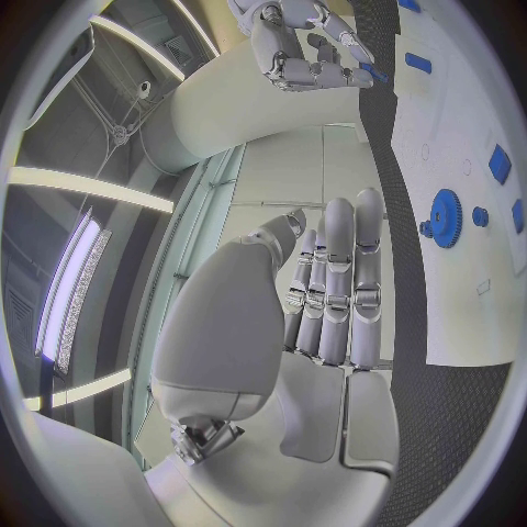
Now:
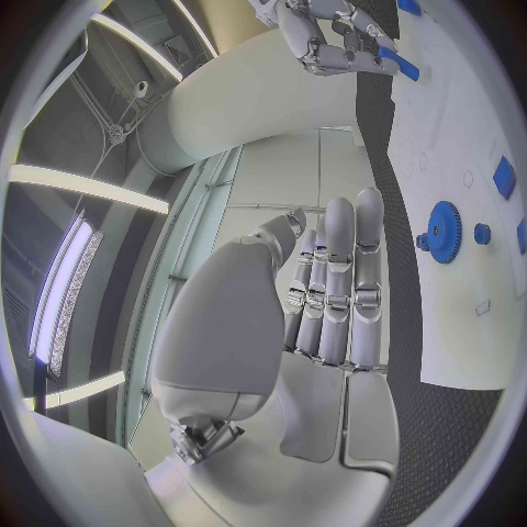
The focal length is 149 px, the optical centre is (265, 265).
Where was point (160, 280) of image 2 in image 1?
[166, 278]
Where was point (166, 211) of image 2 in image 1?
[170, 210]
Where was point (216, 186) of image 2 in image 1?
[220, 184]
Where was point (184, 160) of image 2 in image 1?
[188, 159]
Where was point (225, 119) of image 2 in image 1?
[229, 117]
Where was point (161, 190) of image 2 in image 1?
[166, 189]
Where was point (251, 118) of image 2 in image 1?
[255, 115]
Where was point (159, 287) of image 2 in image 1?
[165, 285]
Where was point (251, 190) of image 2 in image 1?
[256, 187]
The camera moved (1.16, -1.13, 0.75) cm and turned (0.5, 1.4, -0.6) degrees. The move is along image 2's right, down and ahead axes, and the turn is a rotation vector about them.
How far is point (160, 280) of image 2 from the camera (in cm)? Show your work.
In image 1: (166, 278)
Lens distortion: too large to triangulate
Estimated depth: about 159.3 cm
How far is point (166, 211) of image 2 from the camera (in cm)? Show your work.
In image 1: (170, 210)
Lens distortion: too large to triangulate
Estimated depth: about 122.5 cm
